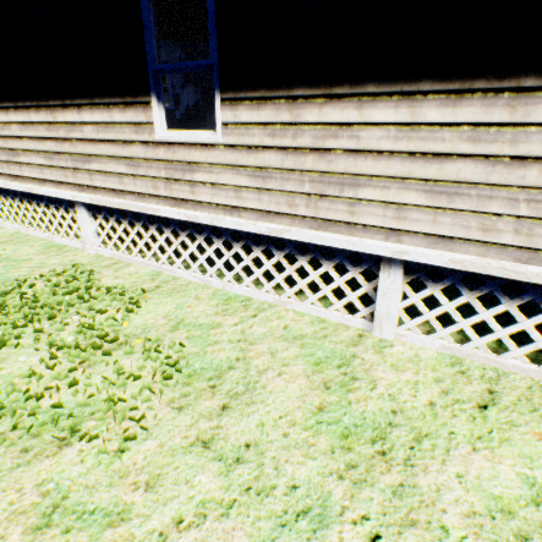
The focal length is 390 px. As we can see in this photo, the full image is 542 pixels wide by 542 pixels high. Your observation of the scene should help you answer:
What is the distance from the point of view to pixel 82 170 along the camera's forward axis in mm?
5824

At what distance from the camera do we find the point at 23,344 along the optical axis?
4120 millimetres

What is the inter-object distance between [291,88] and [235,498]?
139 inches

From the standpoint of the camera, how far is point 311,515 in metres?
2.59

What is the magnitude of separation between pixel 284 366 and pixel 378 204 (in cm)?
180

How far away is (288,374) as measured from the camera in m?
3.81

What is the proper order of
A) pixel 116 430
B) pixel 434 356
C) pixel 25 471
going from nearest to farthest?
pixel 25 471 → pixel 116 430 → pixel 434 356

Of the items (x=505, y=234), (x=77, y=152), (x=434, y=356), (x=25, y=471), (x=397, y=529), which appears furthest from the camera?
(x=77, y=152)

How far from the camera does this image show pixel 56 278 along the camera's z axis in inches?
215

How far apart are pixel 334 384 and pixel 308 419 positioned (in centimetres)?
50

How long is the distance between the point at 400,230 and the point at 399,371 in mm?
1332

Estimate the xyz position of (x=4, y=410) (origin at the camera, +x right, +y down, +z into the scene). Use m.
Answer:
(-2.38, 1.24, 3.24)

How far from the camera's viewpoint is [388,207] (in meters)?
3.84

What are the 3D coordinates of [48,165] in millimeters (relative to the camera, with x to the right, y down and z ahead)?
(-3806, -1798, 6220)

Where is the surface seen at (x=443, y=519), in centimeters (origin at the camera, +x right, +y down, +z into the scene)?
(105, 155, 263)

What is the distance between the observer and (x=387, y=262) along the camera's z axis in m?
4.05

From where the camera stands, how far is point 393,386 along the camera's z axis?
372 cm

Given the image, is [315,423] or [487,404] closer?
[315,423]

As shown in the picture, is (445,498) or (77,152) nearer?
(445,498)

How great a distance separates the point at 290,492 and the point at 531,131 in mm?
3130

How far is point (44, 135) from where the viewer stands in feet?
19.6

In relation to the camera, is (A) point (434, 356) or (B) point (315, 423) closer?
(B) point (315, 423)

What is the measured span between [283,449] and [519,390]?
7.18 ft
